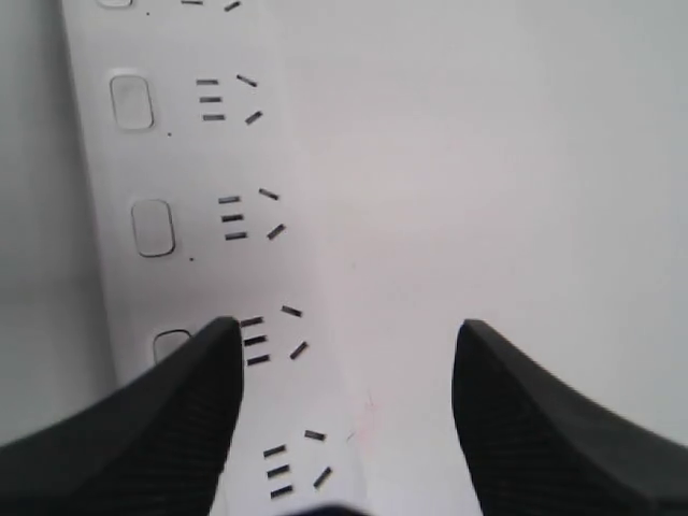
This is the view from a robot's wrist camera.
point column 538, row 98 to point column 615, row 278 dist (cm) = 11
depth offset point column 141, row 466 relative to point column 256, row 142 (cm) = -13
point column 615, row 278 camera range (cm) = 29
